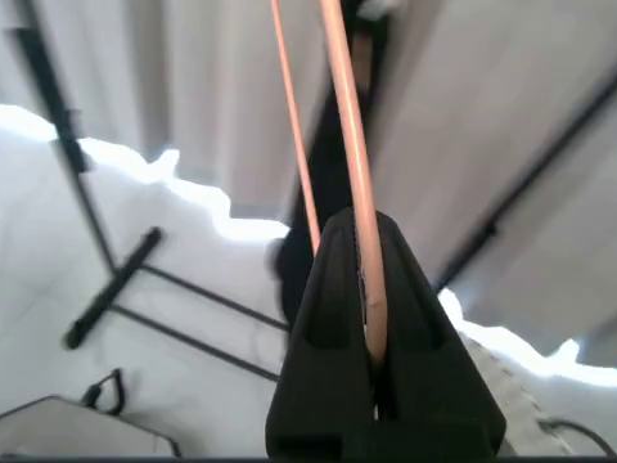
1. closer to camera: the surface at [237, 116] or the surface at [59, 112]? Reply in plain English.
The surface at [59, 112] is nearer.
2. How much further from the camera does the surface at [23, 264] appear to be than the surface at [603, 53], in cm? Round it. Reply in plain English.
My estimate is 47 cm.
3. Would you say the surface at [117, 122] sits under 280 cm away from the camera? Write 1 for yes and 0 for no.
1
